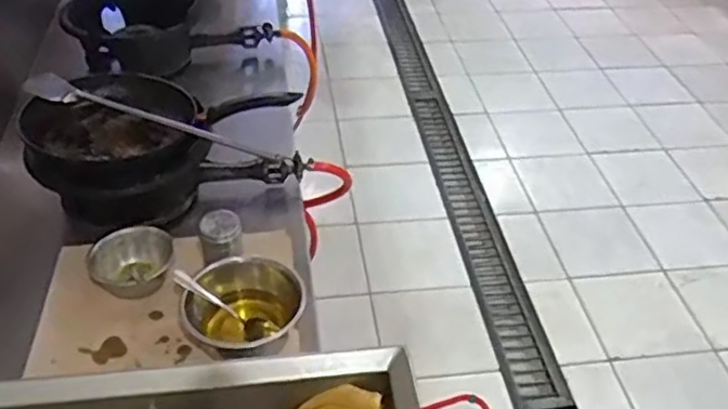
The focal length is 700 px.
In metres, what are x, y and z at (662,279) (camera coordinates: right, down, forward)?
(0.887, 0.224, 2.073)

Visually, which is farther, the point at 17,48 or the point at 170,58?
the point at 17,48

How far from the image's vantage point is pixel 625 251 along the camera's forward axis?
7.078 feet

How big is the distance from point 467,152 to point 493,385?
1.039m

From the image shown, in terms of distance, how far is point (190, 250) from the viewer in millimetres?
1169

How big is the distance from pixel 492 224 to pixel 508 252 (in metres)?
0.138

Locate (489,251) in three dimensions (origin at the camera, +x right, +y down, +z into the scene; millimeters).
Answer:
(392, 147, 2184)

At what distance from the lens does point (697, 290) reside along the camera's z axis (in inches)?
80.57

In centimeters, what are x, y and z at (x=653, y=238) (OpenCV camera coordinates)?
(91.6, 10.8, 220.5)

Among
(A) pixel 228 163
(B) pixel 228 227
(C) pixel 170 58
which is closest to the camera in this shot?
(B) pixel 228 227

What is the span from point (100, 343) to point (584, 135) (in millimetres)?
2092

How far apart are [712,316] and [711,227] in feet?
1.352

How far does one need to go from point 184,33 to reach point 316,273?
2.519ft

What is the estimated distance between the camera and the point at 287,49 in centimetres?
173.1

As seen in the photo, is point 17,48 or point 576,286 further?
point 576,286

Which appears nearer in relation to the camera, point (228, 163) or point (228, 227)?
point (228, 227)

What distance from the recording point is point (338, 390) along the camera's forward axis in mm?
769

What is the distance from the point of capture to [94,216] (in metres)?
1.145

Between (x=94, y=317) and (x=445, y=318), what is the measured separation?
1069 mm

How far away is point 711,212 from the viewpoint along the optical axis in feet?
7.633

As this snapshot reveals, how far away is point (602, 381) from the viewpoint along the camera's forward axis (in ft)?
5.886

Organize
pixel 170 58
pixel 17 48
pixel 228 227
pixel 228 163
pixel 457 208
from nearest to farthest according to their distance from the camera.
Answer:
pixel 228 227
pixel 228 163
pixel 170 58
pixel 17 48
pixel 457 208

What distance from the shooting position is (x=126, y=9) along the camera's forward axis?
173.2 cm
